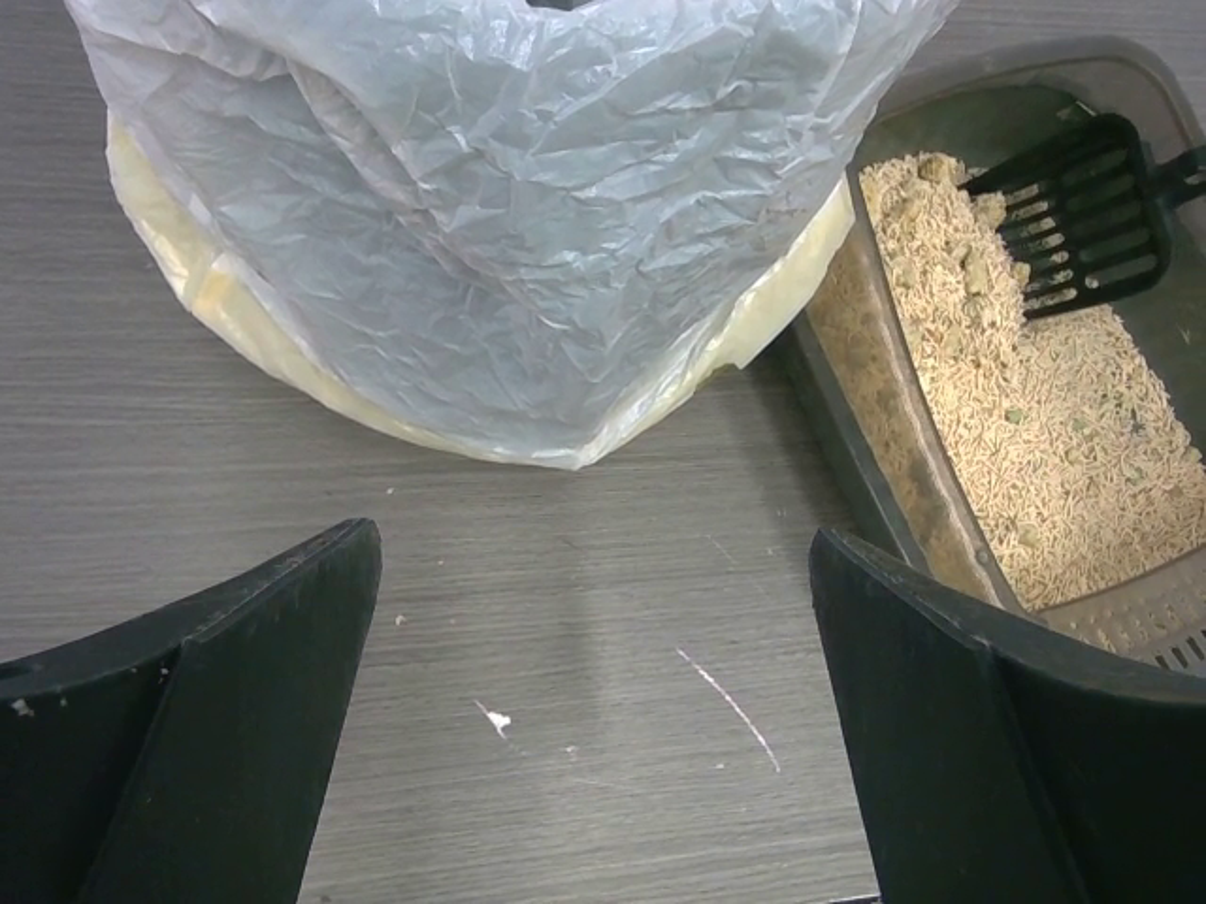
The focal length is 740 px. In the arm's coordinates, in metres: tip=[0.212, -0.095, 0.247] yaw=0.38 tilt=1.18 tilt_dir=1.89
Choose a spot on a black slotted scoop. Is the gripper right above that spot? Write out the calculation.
Black slotted scoop: pixel (1090, 206)
Where the gripper would land: (523, 621)
Offset right in the picture ≈ 0.304 m
Offset up in the picture ≈ 0.227 m
Picture right, in the arm's axes = (cos(yaw), sin(yaw)) = (cos(0.38), sin(0.38)) = (0.929, 0.371)
Picture up, in the arm's axes = (-sin(yaw), cos(yaw)) = (-0.371, 0.929)
Move = offset right × picture right + offset up × picture up = 0.304 × (0.929, 0.371) + 0.227 × (-0.371, 0.929) = (0.198, 0.324) m
New position = tip + move = (0.212, -0.095) + (0.198, 0.324) = (0.410, 0.229) m
Length of the move = √(0.198² + 0.324²) = 0.380 m
Lined up (within 0.02 m)? 0.380 ≥ 0.02, so no
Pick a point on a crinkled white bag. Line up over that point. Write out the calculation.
Crinkled white bag: pixel (483, 221)
Where the gripper would land: (523, 621)
Offset right in the picture ≈ -0.025 m
Offset up in the picture ≈ 0.068 m
Picture right, in the arm's axes = (cos(yaw), sin(yaw)) = (cos(0.38), sin(0.38)) = (0.929, 0.371)
Picture up, in the arm's axes = (-sin(yaw), cos(yaw)) = (-0.371, 0.929)
Move = offset right × picture right + offset up × picture up = -0.025 × (0.929, 0.371) + 0.068 × (-0.371, 0.929) = (-0.048, 0.054) m
New position = tip + move = (0.212, -0.095) + (-0.048, 0.054) = (0.164, -0.041) m
Length of the move = √((-0.048)² + 0.054²) = 0.072 m
Lined up to begin with (within 0.02 m)? 0.072 ≥ 0.02, so no
